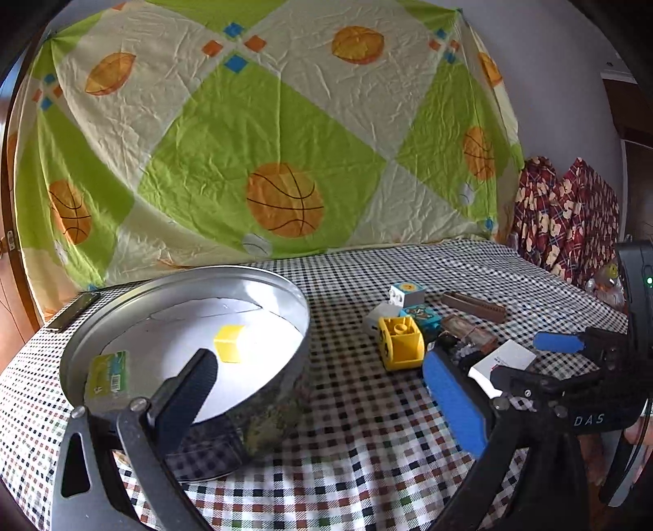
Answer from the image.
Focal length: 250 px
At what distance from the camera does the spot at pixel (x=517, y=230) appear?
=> Estimated at 64.8 cm.
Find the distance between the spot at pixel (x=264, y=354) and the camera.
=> Looks like 25.0 cm.
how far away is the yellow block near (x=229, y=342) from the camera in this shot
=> Its depth is about 22.2 cm.
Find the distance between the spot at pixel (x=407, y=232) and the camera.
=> 57.8 cm or so.
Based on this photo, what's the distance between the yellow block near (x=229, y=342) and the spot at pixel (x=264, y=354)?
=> It comes to 4.4 cm.
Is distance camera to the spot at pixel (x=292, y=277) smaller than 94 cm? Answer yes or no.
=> Yes.
